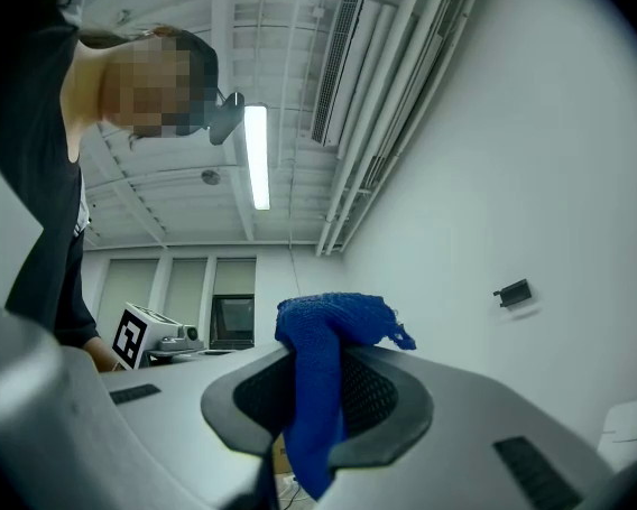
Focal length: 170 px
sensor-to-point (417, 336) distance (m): 1.27
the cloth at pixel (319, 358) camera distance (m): 0.08
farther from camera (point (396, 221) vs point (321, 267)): point (321, 267)
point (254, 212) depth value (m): 2.45
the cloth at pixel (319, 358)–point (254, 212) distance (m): 2.65
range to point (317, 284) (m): 2.76
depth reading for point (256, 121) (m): 1.11
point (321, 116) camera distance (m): 1.22
